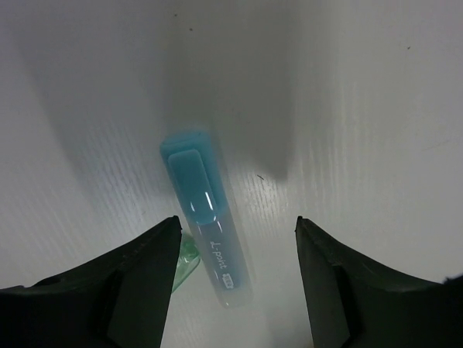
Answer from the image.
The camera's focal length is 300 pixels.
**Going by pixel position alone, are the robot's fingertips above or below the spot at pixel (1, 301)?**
Above.

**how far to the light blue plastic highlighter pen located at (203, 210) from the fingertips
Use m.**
0.019 metres.

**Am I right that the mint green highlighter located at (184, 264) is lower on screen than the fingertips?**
Yes.

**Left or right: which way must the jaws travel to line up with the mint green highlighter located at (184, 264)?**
Left.

